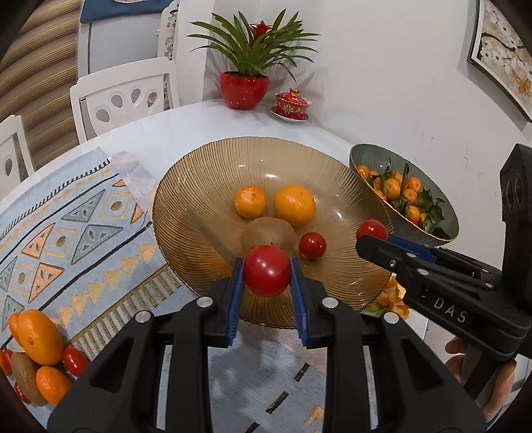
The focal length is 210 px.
With only the camera's flash lighting them and equally reflective surfaces, which should I tell someone will look dimmer, the loose small tomato located at column 312, row 245 or the red lidded cup?
the red lidded cup
Rejecting the object shown lower in the frame, which of the loose small tomato located at column 312, row 245 or the potted plant would be chosen?
the potted plant
